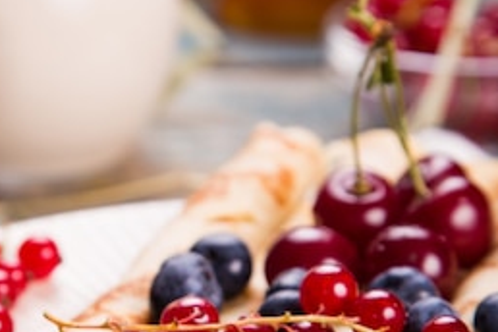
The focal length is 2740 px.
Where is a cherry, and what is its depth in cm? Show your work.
Position in the image: (412, 253)
Opposite edges: (369, 244), (456, 265)
Span in pixels = √((456 − 369)² + (265 − 244)²) = 89 px
Physical span ≈ 2.1 cm
Depth = focal length × physical span / span in pixels = 2740 × 2.1 / 89 = 64.7 cm
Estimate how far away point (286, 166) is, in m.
0.71
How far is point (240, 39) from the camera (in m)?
0.99
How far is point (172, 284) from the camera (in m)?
0.63
